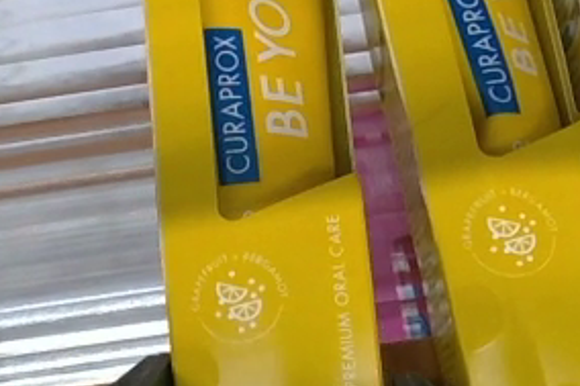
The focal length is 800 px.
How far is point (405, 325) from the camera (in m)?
0.174
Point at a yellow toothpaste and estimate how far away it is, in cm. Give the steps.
Position in the image: (270, 239)
Edges: (158, 197), (357, 179)
Size in pixels = √((357 - 158)² + (197 - 179)²) = 200 px
Physical size ≈ 3.5 cm
Depth = focal length · physical size / size in pixels = 800 · 3.5 / 200 = 14.0 cm
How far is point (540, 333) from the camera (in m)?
0.132
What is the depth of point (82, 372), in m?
0.328
